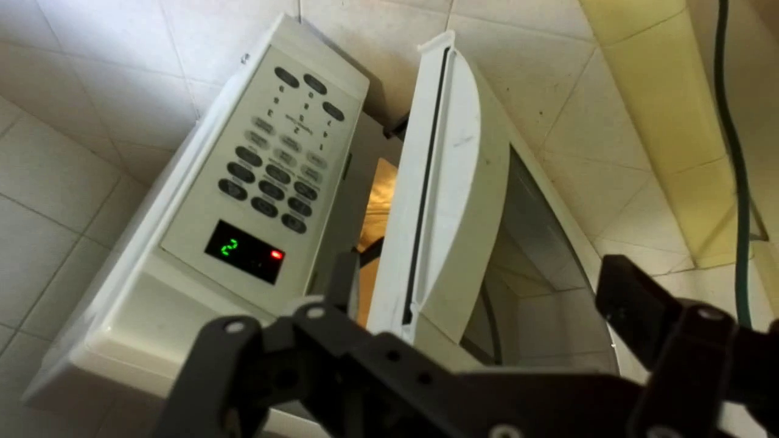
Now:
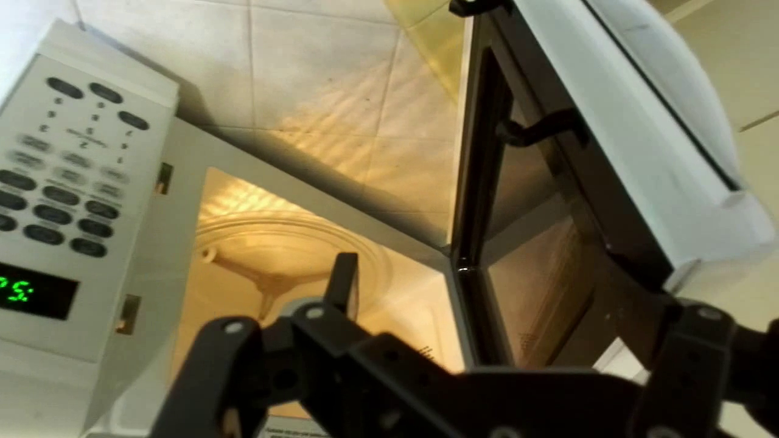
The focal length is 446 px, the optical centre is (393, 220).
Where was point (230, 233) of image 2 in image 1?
[378, 220]
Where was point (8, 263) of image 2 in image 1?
[239, 228]
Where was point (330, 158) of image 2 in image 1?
hidden
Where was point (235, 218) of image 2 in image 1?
[389, 207]
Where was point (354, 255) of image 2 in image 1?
moved
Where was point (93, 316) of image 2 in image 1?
[292, 285]
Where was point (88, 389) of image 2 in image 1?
hidden
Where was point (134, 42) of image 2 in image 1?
[340, 38]
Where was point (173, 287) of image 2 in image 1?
hidden
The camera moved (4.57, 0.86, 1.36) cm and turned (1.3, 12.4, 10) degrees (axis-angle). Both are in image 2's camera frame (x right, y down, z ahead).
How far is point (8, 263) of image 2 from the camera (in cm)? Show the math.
Match in image 1: (239, 228)
Lens distortion: small
Without the rotation = (239, 228) rotated by (-1.3, -12.4, -10) degrees = (126, 278)
Shift in x = 126 - 8 = 118 px
Pixels from centre = 126 - 393 = -267 px
Depth = (focal length * move right - pixels from centre * move ahead) / shift = (446 * 4.57 - (-267) * 1.36) / 118 = (2038.22 - (-363.12)) / 118 = 2401.34 / 118 = 20.4 cm
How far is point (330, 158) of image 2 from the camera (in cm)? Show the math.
Match in image 1: hidden, so can't triangulate
Estimated depth: about 42.9 cm
